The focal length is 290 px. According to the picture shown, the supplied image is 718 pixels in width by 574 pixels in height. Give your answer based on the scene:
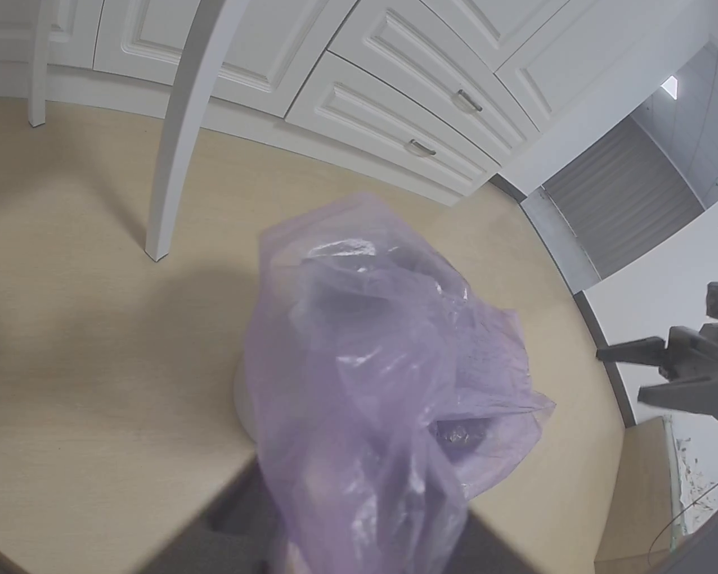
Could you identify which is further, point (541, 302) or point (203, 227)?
point (541, 302)

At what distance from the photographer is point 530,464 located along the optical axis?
0.66 meters

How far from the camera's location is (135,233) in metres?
0.34

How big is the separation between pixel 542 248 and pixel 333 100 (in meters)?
2.15

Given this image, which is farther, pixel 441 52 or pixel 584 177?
pixel 584 177

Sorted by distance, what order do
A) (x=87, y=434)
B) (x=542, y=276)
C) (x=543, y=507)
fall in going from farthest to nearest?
(x=542, y=276)
(x=543, y=507)
(x=87, y=434)

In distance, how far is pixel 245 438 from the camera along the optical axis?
0.32 metres

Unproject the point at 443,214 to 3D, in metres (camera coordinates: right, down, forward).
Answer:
(0.321, -0.273, 1.072)

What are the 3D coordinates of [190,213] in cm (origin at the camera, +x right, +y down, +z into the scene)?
(-27.4, -12.0, 42.1)

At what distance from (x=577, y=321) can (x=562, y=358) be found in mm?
807

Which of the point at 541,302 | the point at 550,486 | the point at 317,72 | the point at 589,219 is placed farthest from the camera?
the point at 589,219

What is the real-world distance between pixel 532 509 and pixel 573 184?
6.92m

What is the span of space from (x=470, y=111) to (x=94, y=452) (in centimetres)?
100.1

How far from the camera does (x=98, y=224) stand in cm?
31.1

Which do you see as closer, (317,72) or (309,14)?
(309,14)

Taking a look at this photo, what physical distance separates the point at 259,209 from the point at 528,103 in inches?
32.59

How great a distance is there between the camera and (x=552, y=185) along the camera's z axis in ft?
17.29

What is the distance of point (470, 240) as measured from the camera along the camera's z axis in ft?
3.64

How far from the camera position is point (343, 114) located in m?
0.61

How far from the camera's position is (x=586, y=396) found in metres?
1.23

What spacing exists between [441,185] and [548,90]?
1.548 feet

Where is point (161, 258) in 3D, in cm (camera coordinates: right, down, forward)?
(-27.5, -3.9, 35.3)

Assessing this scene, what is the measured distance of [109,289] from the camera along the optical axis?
0.953 feet
